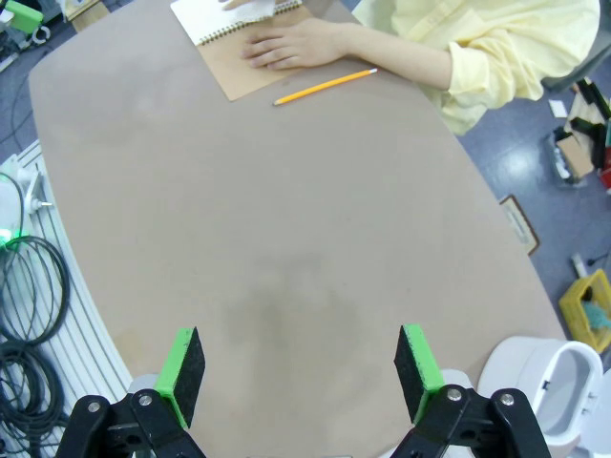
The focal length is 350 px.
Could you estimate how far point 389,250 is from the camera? Point 389,250 sits about 46.3 cm away.
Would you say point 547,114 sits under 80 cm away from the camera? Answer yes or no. No.
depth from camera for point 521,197 The camera is 150.6 cm from point 521,197.
